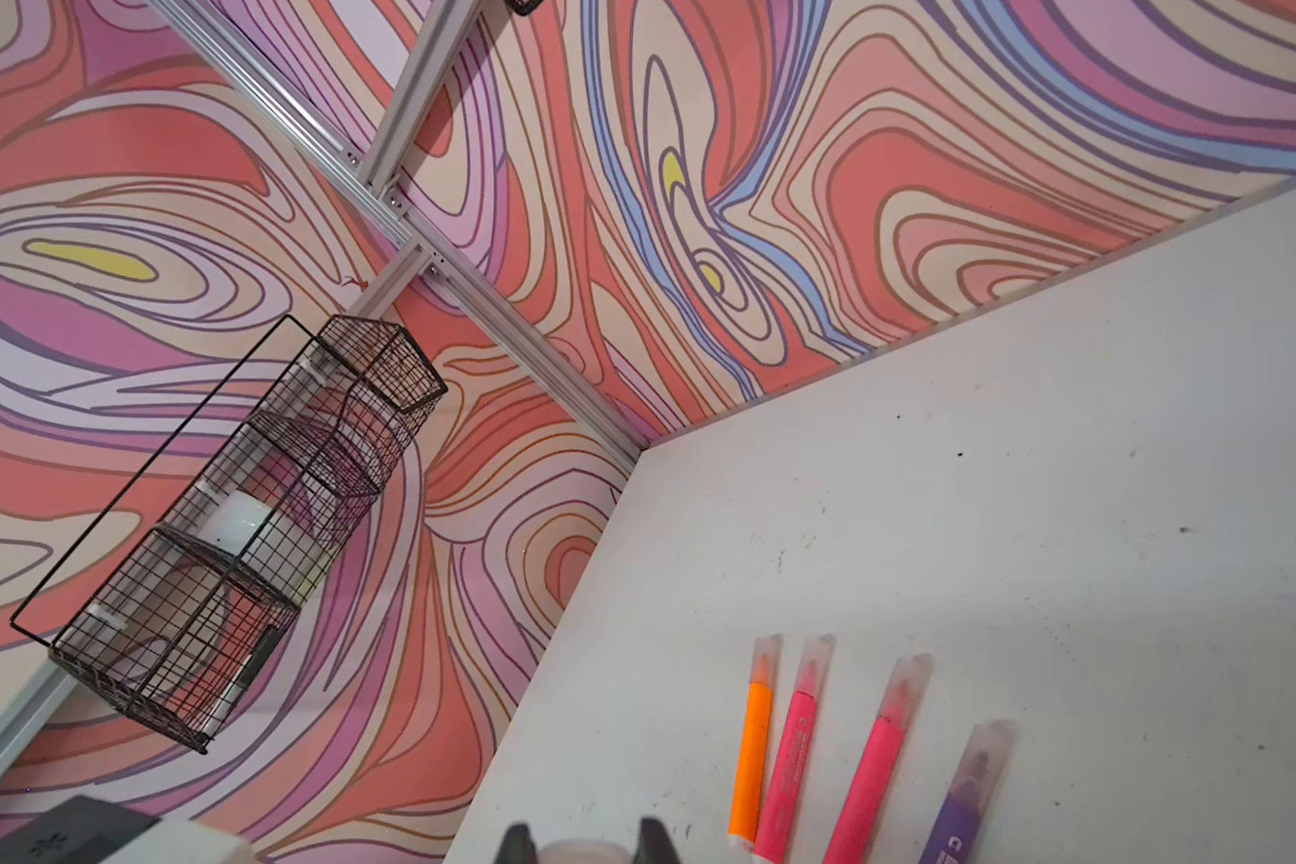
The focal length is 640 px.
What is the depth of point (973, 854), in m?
0.292
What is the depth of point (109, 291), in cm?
61.1
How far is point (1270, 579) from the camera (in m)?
0.272
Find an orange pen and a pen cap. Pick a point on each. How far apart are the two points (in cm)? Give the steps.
Orange pen: pixel (749, 781), depth ~ 39.7 cm
Pen cap: pixel (908, 686), depth ~ 35.7 cm
Difference in the image plane ~ 10.3 cm
Depth difference = 39.7 - 35.7 = 4.0 cm
Distance = sqrt(difference in the image plane**2 + depth difference**2) = sqrt(10.3**2 + 4.0**2) = 11.0 cm
